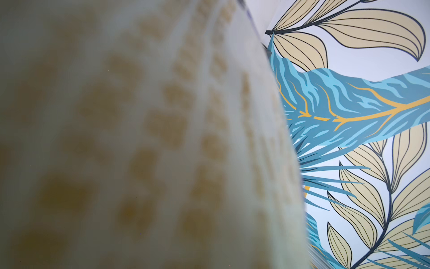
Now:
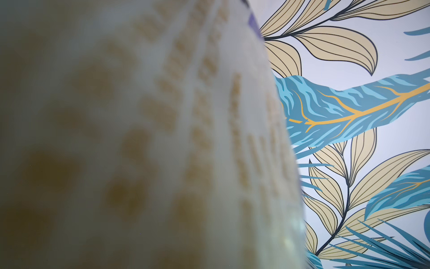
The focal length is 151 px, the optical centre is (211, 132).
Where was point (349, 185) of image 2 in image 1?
[391, 192]
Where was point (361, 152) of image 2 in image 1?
[406, 153]
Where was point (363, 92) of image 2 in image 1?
[407, 82]
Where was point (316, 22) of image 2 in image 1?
[343, 6]
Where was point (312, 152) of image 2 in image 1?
[342, 153]
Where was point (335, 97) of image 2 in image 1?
[371, 90]
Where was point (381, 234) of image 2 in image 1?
out of view
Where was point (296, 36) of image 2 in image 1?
[320, 25]
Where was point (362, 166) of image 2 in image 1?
[407, 170]
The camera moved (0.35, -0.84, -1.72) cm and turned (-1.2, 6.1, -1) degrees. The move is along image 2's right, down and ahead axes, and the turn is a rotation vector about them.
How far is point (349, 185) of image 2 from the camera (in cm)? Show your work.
Same point in image 1: (391, 192)
Lens distortion: small
Corrected for the turn = (391, 192) rotated by (1.2, -6.1, 1) degrees = (354, 185)
Shift in x = 354 - 349 = 5 px, too small to triangulate
Depth ≈ 51.6 cm
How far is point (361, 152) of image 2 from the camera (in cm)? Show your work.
Same point in image 1: (406, 153)
Lens distortion: small
Corrected for the turn = (406, 153) rotated by (1.2, -6.1, 1) degrees = (367, 150)
Shift in x = 367 - 361 = 6 px, too small to triangulate
Depth ≈ 46.9 cm
